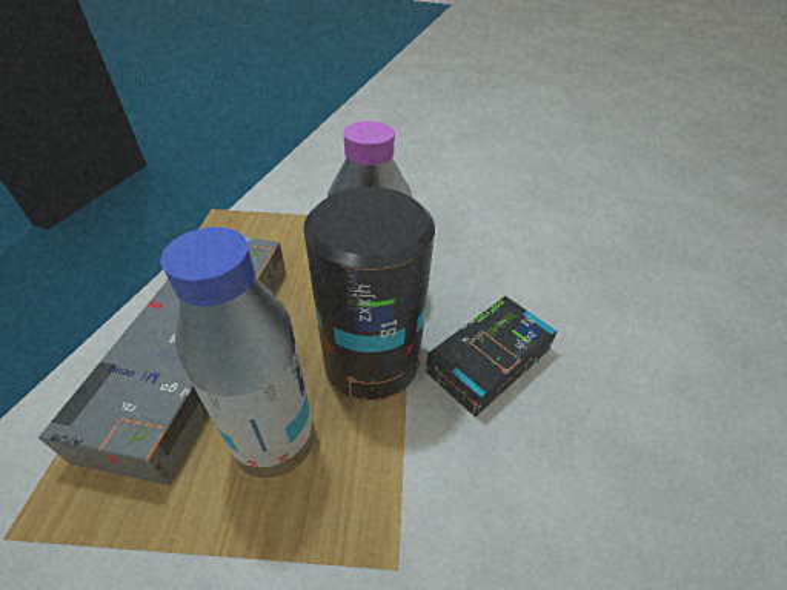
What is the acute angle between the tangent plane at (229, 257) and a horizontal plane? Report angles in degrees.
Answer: 1
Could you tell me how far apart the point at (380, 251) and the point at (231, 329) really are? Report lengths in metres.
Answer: 0.07
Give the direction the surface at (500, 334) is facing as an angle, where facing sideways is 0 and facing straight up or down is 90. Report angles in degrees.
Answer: 90
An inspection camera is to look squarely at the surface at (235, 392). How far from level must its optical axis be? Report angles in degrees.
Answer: 0
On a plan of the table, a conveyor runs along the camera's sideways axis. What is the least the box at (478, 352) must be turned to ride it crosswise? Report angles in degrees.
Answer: 47
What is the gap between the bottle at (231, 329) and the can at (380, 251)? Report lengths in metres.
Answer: 0.02
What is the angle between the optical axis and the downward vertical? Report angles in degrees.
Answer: 45
